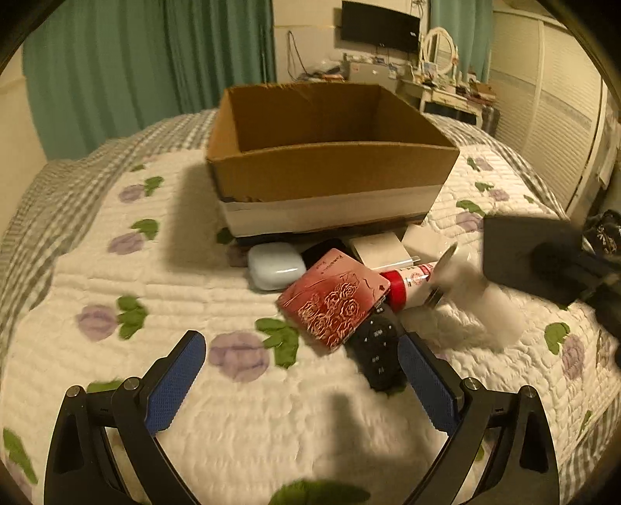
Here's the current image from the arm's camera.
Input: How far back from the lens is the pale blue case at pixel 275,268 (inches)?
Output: roughly 8.1 in
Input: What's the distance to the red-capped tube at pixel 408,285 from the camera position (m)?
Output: roughly 0.180 m
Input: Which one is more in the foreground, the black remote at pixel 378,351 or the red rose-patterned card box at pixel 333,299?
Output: the black remote
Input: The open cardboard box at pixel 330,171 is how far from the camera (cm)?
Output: roughly 16.8 cm
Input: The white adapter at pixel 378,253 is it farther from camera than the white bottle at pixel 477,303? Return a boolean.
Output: true
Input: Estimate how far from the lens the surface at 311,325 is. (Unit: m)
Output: roughly 0.175 m
